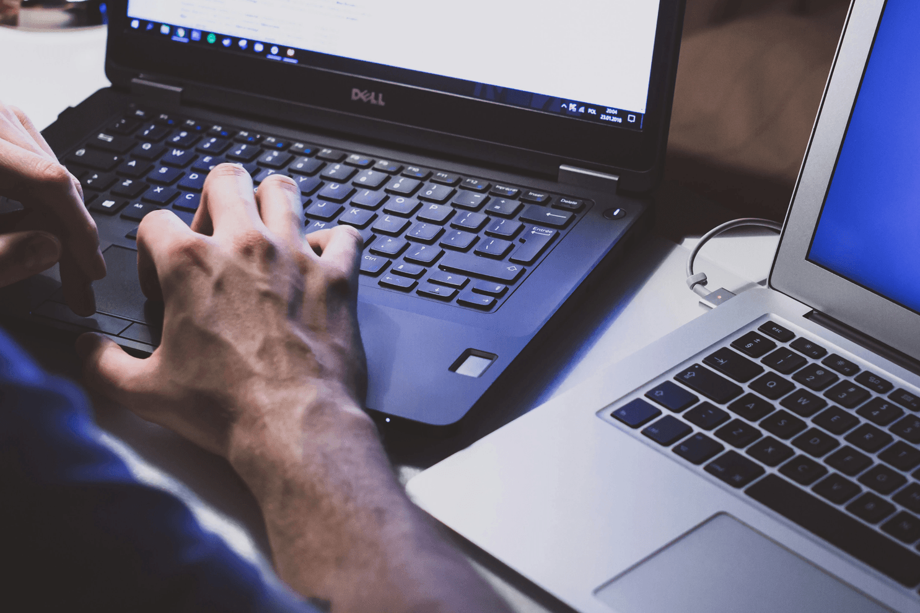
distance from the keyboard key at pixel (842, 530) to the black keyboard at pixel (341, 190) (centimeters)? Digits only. 32.4
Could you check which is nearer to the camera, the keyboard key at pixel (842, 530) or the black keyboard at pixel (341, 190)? keyboard key
